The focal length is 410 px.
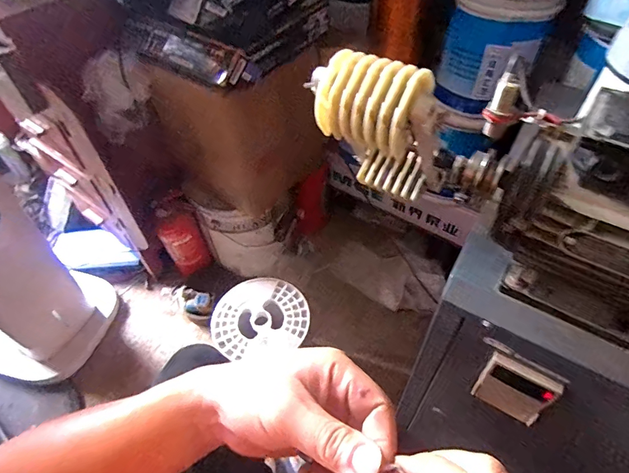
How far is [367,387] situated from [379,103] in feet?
0.74

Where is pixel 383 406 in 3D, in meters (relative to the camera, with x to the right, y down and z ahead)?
(0.039, 0.096, 0.237)

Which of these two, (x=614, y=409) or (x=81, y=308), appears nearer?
(x=614, y=409)

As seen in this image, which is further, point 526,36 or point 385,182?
point 526,36

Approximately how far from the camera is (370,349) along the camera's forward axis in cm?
113.3

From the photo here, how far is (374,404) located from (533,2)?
730 millimetres

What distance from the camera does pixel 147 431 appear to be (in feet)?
0.87

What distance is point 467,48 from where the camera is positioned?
2.454ft

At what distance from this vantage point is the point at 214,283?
1.18 metres

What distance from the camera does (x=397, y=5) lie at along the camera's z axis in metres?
0.80

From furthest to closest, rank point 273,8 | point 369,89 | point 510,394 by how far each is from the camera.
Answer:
1. point 273,8
2. point 510,394
3. point 369,89

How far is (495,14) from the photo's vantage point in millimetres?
698

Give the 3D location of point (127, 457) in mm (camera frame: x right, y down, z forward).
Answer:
(-126, 148, 278)

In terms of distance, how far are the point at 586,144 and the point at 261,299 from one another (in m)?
0.66

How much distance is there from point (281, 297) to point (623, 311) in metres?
0.60

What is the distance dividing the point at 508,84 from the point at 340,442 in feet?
1.05

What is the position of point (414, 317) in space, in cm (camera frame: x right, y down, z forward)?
(27.0, 21.7, 111.7)

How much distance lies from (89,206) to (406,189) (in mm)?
923

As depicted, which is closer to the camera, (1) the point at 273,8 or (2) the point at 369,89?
(2) the point at 369,89

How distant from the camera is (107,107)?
2.423 ft

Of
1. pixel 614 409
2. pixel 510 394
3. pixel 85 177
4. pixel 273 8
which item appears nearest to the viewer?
pixel 510 394

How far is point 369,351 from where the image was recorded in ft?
3.71

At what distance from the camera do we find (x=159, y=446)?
0.905ft
